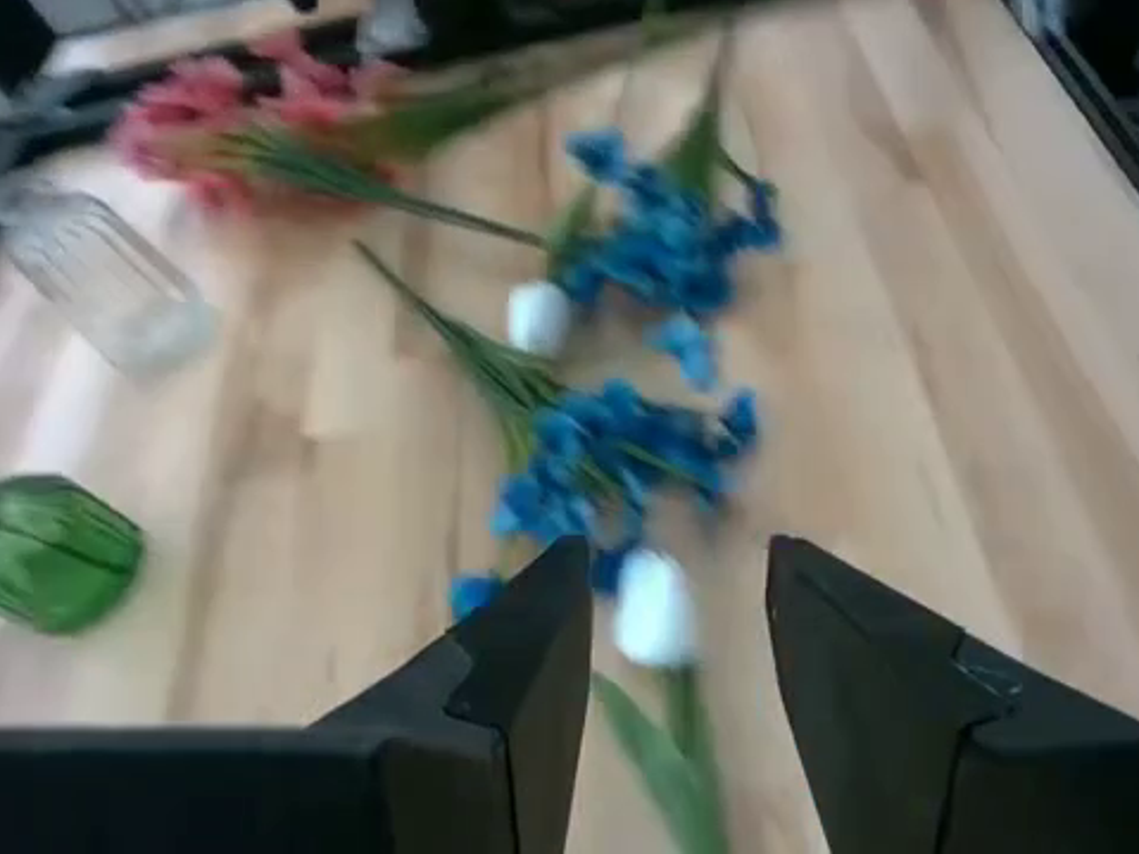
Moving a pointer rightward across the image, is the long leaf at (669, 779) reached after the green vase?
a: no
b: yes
b: yes
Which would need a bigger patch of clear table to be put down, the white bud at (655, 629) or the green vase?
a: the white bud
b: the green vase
b: the green vase
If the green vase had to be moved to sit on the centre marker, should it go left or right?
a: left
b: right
b: right
